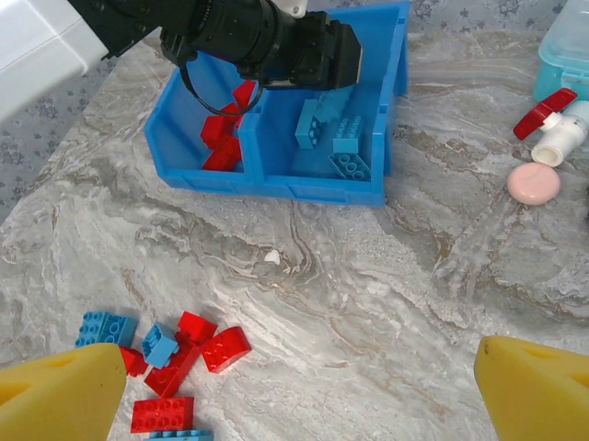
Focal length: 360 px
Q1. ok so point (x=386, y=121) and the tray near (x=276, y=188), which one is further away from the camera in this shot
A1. tray near (x=276, y=188)

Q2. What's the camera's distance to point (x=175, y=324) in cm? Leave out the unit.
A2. 44.5

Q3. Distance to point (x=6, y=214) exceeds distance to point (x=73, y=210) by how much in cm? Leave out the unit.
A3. 9.4

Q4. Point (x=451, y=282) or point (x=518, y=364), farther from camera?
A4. point (x=451, y=282)

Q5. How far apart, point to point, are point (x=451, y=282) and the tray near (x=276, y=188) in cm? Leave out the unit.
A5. 22.1

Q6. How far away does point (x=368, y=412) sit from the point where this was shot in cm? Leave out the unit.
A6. 34.3

